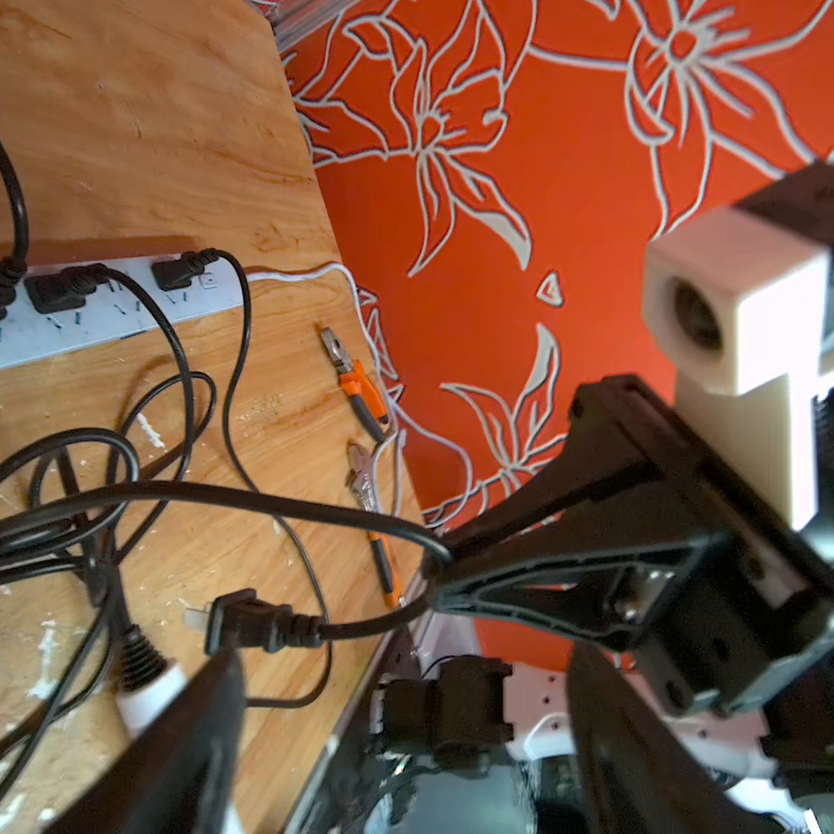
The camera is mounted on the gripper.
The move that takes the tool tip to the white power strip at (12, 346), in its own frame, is 194 millimeters left, 6 millimeters up and 159 millimeters forward.
